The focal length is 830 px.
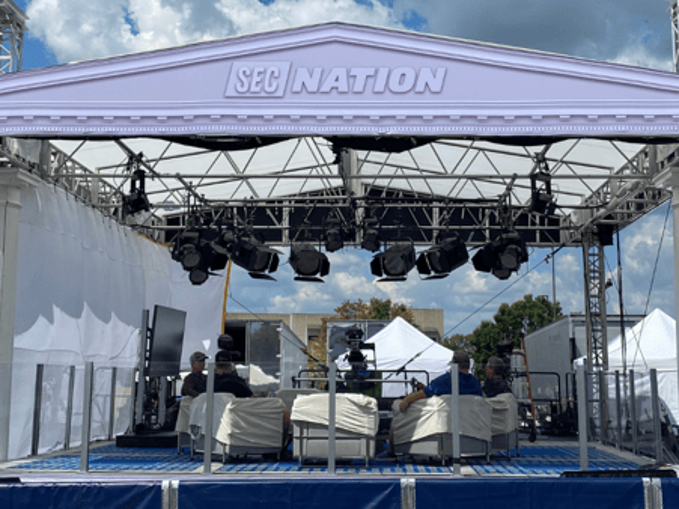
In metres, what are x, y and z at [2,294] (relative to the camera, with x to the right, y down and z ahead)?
(-4.55, 0.54, 11.21)

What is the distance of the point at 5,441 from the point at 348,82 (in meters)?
6.32

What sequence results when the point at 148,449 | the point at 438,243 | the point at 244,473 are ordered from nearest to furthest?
the point at 244,473
the point at 148,449
the point at 438,243

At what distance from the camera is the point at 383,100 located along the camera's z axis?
9.67 meters

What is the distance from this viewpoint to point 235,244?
52.7ft

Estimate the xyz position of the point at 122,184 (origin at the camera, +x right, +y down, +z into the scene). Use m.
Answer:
(-3.94, -1.27, 15.10)

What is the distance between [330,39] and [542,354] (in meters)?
13.9

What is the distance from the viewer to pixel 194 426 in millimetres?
10627

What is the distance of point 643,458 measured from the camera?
1132cm

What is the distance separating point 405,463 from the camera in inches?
411

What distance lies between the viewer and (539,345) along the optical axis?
22042 millimetres

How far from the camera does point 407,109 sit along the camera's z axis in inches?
379

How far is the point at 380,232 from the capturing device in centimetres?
1723

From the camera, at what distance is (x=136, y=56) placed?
988 cm

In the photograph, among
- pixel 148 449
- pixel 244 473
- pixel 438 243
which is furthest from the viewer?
pixel 438 243

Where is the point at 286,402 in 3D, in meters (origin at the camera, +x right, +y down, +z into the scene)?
(-0.73, 2.06, 11.54)

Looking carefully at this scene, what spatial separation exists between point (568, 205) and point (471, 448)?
7671 millimetres

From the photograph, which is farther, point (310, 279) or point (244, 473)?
point (310, 279)

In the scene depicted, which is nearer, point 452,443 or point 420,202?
point 452,443

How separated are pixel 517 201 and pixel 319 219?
447 cm

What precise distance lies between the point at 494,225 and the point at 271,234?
210 inches

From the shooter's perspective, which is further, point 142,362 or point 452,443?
point 142,362

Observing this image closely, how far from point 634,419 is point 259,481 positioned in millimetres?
7912
